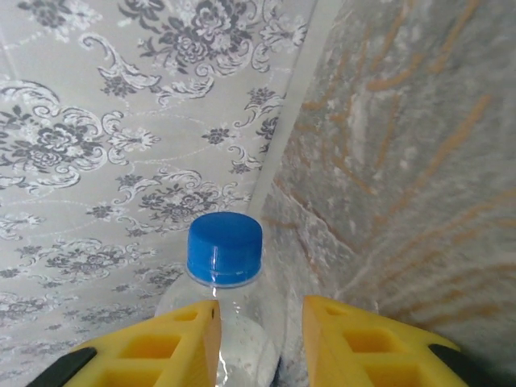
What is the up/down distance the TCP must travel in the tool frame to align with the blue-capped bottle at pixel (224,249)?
up: 14 millimetres

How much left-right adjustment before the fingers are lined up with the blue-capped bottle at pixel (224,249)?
left: 12 millimetres

